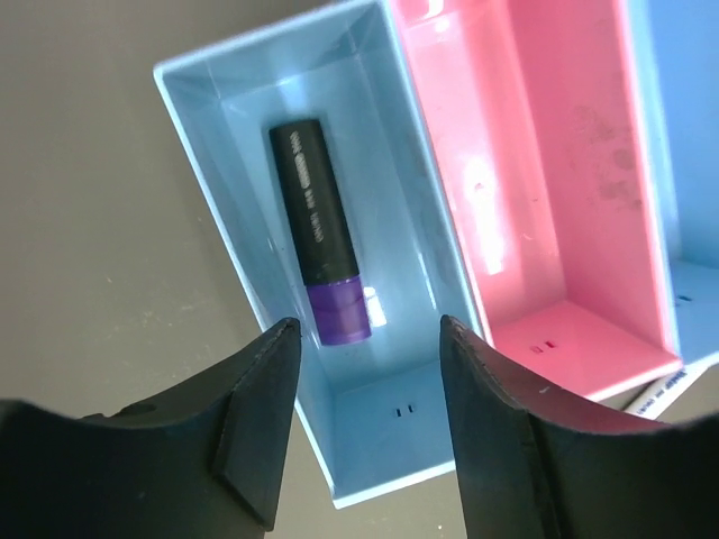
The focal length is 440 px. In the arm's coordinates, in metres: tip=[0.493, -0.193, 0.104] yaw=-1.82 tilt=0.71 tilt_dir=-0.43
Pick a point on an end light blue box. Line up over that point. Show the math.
End light blue box: pixel (328, 64)
Going straight down, the gripper lands at: (350, 290)
Gap right in the picture: about -0.007 m
Gap up in the picture: about 0.101 m
Picture right, in the arm's axes = (cos(yaw), sin(yaw)) = (cos(-1.82), sin(-1.82)) = (-0.247, -0.969)
Picture up, in the arm's axes = (-sin(yaw), cos(yaw)) = (0.969, -0.247)
Move = gap right * picture right + gap up * picture up = -0.007 * (-0.247, -0.969) + 0.101 * (0.969, -0.247) = (0.100, -0.018) m
New position = tip + move = (0.493, -0.193) + (0.100, -0.018) = (0.593, -0.211) m
Length of the move = sqrt(0.100^2 + (-0.018)^2) = 0.102 m
Already lined up (within 0.02 m)? 0.102 >= 0.02, so no
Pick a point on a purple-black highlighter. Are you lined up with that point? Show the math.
Purple-black highlighter: pixel (308, 184)
Going straight down, the gripper lands at: (350, 290)
Gap right in the picture: about -0.017 m
Gap up in the picture: about 0.048 m
Picture right, in the arm's axes = (cos(yaw), sin(yaw)) = (cos(-1.82), sin(-1.82)) = (-0.247, -0.969)
Picture up, in the arm's axes = (-sin(yaw), cos(yaw)) = (0.969, -0.247)
Move = gap right * picture right + gap up * picture up = -0.017 * (-0.247, -0.969) + 0.048 * (0.969, -0.247) = (0.051, 0.005) m
New position = tip + move = (0.493, -0.193) + (0.051, 0.005) = (0.544, -0.188) m
Length of the move = sqrt(0.051^2 + 0.005^2) = 0.051 m
Lined up (within 0.02 m)? 0.051 >= 0.02, so no
